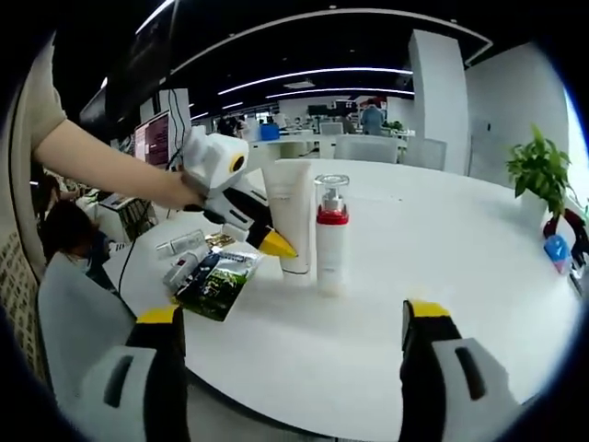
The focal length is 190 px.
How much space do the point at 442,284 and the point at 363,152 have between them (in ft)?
3.70

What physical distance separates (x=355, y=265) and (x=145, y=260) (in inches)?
18.52

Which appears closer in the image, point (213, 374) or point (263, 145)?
point (213, 374)

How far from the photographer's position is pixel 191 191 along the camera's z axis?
21.4cm

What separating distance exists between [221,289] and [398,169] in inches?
37.46

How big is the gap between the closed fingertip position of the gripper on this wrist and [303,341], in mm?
118

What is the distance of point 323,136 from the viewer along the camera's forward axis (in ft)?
8.47

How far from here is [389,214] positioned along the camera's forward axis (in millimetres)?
463

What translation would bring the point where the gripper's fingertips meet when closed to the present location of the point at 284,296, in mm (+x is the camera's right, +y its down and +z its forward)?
(-23, 57, 144)

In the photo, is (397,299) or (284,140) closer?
(397,299)

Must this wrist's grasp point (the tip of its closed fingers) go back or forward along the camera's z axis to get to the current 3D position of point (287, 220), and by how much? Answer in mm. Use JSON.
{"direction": "forward", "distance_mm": 100}

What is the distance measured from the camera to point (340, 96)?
4621 mm

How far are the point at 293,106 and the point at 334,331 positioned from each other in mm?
6130

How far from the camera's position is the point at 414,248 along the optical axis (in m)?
0.33

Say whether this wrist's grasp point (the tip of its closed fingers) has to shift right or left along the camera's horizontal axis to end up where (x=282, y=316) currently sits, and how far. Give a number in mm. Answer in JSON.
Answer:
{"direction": "left", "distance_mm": 25}

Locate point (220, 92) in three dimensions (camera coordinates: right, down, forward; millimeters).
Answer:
(-1984, -3504, 4188)

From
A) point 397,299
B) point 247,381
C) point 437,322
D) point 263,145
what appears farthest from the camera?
point 263,145

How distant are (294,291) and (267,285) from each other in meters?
0.05

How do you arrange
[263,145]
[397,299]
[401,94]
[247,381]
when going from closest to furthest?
[247,381]
[397,299]
[263,145]
[401,94]

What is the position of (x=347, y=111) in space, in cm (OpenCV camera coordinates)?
(133.5, -265.3, 406.7)

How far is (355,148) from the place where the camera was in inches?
47.41

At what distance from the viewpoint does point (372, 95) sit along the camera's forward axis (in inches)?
169.49

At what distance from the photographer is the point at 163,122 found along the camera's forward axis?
510 mm

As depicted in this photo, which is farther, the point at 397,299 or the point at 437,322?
the point at 397,299

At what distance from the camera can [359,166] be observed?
943mm

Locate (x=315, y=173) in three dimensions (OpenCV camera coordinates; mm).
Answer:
(102, -213, 859)

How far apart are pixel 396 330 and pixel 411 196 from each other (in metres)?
0.50
